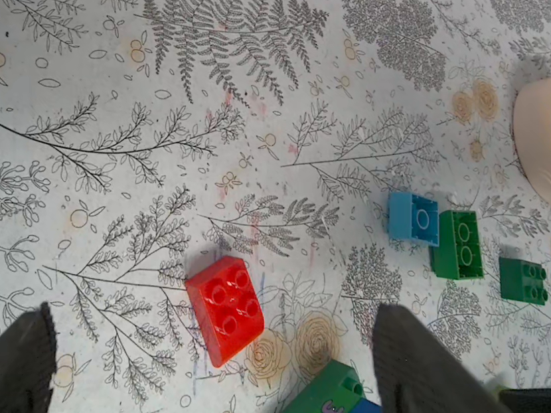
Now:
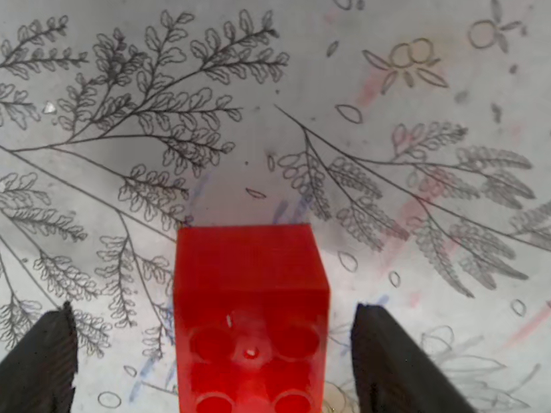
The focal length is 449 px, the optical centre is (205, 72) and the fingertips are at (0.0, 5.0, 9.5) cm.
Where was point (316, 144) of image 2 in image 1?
[215, 222]
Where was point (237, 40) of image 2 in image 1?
[178, 197]
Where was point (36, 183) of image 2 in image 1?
[127, 291]
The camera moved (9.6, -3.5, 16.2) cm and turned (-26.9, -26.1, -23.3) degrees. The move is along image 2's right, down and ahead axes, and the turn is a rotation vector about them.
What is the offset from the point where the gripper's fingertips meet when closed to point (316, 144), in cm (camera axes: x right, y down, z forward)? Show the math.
In image 1: (215, 222)
Lens distortion: small, but non-square pixels can throw off triangulation
Depth ≈ 10.0 cm
Right of the camera = (x - centre x) · depth / focal length = (316 - 205) · 10.0 / 449 = 2.5 cm
Down from the camera = (y - centre y) · depth / focal length = (144 - 72) · 10.0 / 449 = 1.6 cm
Offset = (right, down, depth) - fingertips = (2.5, 1.6, 10.0) - (0.0, 5.0, 9.5) = (2.5, -3.4, 0.5) cm
Would closing now pinch that exact spot? no
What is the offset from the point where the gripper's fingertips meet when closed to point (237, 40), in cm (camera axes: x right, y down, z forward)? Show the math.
In image 1: (178, 197)
Lens distortion: small
With the camera's turn undone = (178, 197) rotated by (26.9, 26.1, 23.3) degrees = (383, 8)
Shift in x = 383 - 237 = 146 px
Pixels from centre = 383 - 205 = 178 px
Depth = (focal length · move right - pixels from centre · move ahead) / shift = (449 · 9.6 - 178 · 16.2) / 146 = (4310.4 - 2883.6) / 146 = 1426.8 / 146 = 9.8 cm
Right of the camera = (x - centre x) · depth / focal length = (237 - 205) · 9.8 / 449 = 0.7 cm
Down from the camera = (y - centre y) · depth / focal length = (40 - 72) · 9.8 / 449 = -0.7 cm
Offset = (right, down, depth) - fingertips = (0.7, -0.7, 9.8) - (0.0, 5.0, 9.5) = (0.7, -5.7, 0.3) cm
Would closing now pinch that exact spot? no
